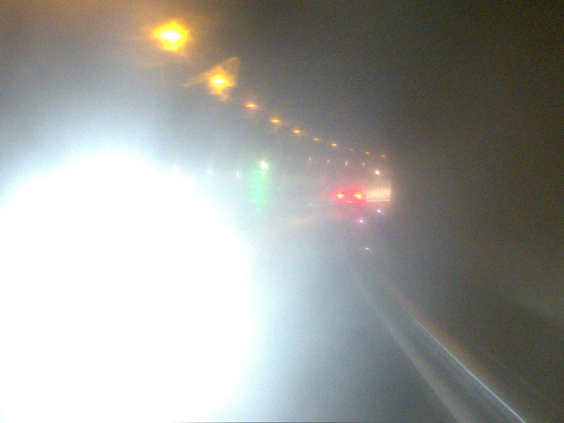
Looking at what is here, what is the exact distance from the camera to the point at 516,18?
1482 cm

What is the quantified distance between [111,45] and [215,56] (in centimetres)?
340

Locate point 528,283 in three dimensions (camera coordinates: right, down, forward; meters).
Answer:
(2.92, 0.85, 14.39)

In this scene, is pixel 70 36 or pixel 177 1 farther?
pixel 70 36

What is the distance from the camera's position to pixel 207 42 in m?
29.0

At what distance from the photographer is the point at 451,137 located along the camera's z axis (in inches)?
934

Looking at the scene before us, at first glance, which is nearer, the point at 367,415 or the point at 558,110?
the point at 367,415

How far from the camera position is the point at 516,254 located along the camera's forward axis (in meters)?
15.5

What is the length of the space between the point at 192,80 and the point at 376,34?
13.9m

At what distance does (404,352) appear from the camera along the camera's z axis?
1179 cm

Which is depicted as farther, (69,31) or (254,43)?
(254,43)

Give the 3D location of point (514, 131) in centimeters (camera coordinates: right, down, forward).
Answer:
(309, -105, 1604)

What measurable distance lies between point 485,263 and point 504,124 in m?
2.16

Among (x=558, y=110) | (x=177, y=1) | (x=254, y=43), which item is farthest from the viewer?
(x=254, y=43)

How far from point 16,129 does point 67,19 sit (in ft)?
22.9

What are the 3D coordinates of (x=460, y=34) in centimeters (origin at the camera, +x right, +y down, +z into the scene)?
(281, -277, 1906)

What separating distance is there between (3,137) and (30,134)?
2.56 metres

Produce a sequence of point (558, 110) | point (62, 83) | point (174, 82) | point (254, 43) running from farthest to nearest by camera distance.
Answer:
point (174, 82) → point (62, 83) → point (254, 43) → point (558, 110)

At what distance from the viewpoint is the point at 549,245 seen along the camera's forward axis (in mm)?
13568

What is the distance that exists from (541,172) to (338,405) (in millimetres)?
6048

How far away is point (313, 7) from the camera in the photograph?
23128mm

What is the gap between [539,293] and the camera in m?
13.7

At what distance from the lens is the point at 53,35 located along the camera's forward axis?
26.8 m
